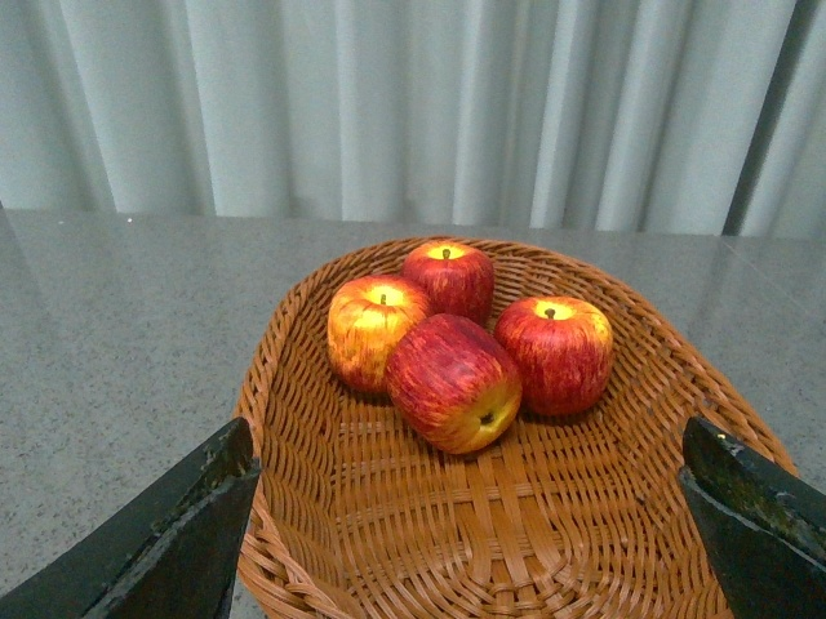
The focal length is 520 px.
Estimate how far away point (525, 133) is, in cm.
63.1
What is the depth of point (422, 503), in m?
0.259
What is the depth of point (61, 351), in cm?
39.3
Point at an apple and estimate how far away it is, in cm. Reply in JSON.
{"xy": [454, 386], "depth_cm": 25.3}
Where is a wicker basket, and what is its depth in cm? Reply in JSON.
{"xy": [563, 521], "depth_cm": 25.1}
